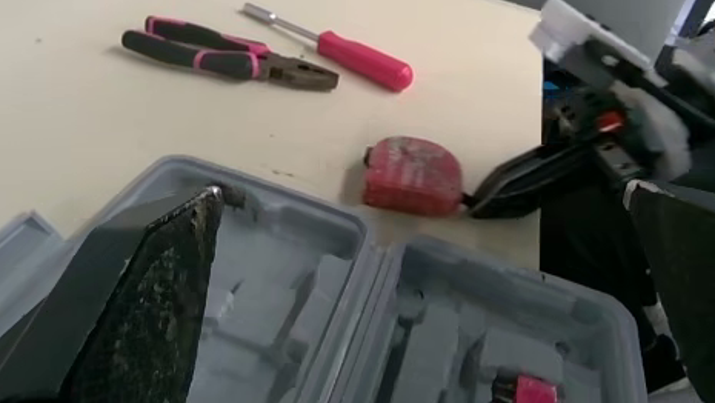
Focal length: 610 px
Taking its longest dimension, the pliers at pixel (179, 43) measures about one hundred forty-five millimetres.
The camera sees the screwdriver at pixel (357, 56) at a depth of four hundred fifty-three millimetres.
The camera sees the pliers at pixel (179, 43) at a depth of four hundred thirty-three millimetres.
